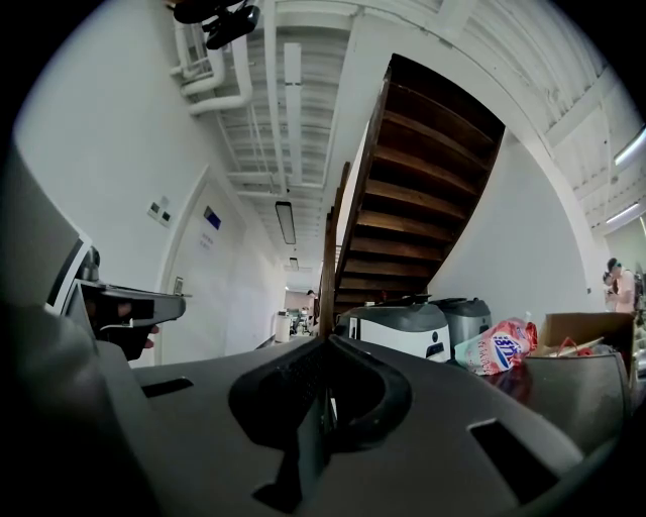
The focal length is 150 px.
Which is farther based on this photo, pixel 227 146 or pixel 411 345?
pixel 227 146

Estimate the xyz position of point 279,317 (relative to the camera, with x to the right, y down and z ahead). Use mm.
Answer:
(-1417, 1848, 4516)

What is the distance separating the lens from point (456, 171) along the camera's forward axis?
1105mm

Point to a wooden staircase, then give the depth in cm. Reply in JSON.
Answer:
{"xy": [424, 172], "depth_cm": 106.4}

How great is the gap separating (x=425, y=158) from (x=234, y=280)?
269.8 centimetres

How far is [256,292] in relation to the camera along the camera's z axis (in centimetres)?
304.0

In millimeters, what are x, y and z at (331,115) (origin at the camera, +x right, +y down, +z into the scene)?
(67, -1357, 1144)

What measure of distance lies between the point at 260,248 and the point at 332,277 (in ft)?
6.218

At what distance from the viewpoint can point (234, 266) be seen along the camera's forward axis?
2.024 meters

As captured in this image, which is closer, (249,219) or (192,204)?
(192,204)

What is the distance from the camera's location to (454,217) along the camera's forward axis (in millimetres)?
1317

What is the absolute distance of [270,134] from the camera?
4.377 ft

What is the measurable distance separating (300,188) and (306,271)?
9.259 feet

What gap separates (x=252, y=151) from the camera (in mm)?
1515

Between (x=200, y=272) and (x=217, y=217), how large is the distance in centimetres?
62.6

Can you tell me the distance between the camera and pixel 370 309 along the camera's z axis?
85.6cm

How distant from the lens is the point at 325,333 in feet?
5.756

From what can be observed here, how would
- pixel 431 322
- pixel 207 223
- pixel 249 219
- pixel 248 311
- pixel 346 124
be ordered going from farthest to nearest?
pixel 248 311 → pixel 249 219 → pixel 207 223 → pixel 346 124 → pixel 431 322
